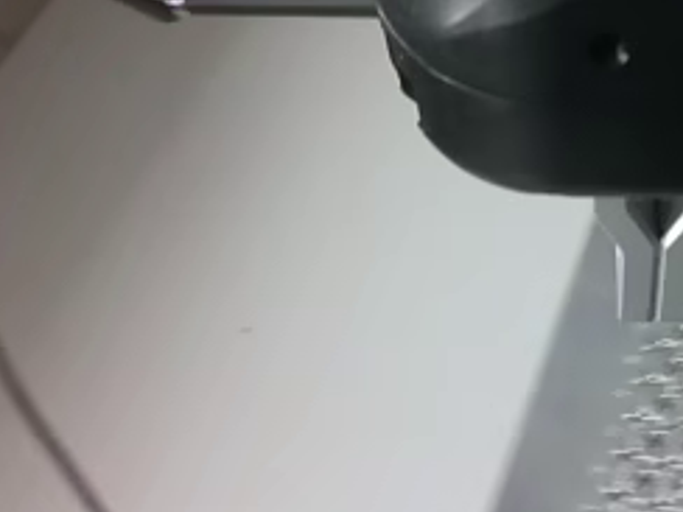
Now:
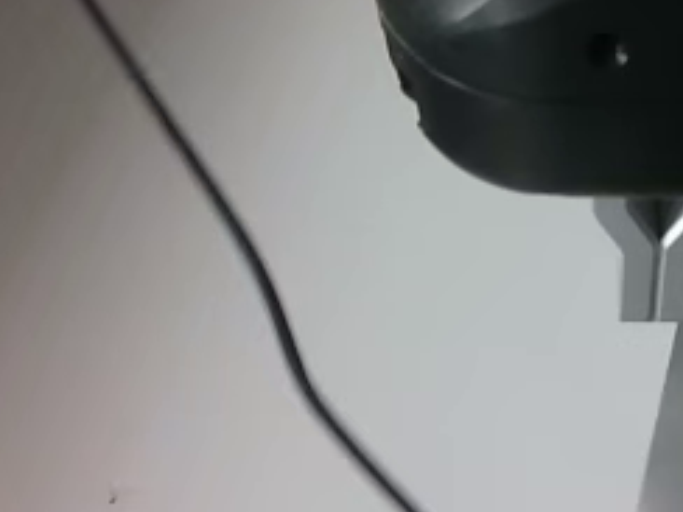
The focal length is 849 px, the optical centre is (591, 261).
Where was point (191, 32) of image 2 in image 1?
[154, 279]
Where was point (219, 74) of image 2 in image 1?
[168, 325]
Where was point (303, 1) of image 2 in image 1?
[239, 265]
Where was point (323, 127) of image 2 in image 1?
[234, 389]
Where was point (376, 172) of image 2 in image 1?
[265, 437]
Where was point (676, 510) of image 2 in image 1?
out of view
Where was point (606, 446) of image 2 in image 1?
out of view
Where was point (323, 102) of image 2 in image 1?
[238, 365]
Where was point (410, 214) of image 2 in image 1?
[282, 480]
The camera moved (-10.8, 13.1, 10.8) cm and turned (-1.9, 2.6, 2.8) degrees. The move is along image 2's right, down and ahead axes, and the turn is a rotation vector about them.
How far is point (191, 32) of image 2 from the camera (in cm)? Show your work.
Same point in image 1: (154, 279)
Lens distortion: small
Corrected for the turn = (154, 279) rotated by (1.9, -2.6, -2.8) degrees = (105, 274)
Disparity in y = 274 - 32 = 242 px
Pixels from centre = 274 - 261 = 13 px
Depth = (focal length * move down - pixels from centre * move ahead) / disparity = (849 * 13.1 - 13 * 10.8) / 242 = (11121.9 - 140.4) / 242 = 10981.5 / 242 = 45.4 cm
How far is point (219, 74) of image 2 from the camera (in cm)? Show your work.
Same point in image 1: (168, 325)
Lens distortion: small
Corrected for the turn = (168, 325) rotated by (1.9, -2.6, -2.8) degrees = (123, 320)
Disparity in y = 320 - 74 = 246 px
Pixels from centre = 320 - 261 = 59 px
Depth = (focal length * move down - pixels from centre * move ahead) / disparity = (849 * 13.1 - 59 * 10.8) / 246 = (11121.9 - 637.2) / 246 = 10484.7 / 246 = 42.6 cm
